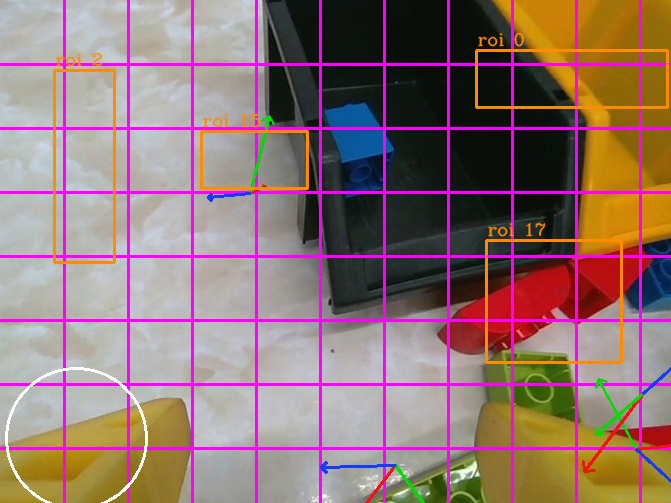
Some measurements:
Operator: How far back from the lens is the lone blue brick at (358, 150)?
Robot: 23.0 centimeters
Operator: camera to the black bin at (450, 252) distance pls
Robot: 19.7 centimeters
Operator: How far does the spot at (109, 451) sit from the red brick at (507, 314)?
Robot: 17.4 centimeters
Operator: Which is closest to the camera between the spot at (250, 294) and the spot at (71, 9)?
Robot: the spot at (250, 294)
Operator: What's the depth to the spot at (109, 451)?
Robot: 6.7 centimeters
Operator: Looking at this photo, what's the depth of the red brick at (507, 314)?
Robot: 20.0 centimeters
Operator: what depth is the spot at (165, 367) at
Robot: 20.2 centimeters
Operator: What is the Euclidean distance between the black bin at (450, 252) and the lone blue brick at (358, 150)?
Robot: 7.3 centimeters
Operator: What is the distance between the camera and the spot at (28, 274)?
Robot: 21.6 centimeters
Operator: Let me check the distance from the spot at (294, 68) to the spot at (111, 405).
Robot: 16.6 centimeters
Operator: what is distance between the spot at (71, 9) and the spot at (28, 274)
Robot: 21.5 centimeters
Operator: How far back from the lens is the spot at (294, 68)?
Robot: 19.0 centimeters
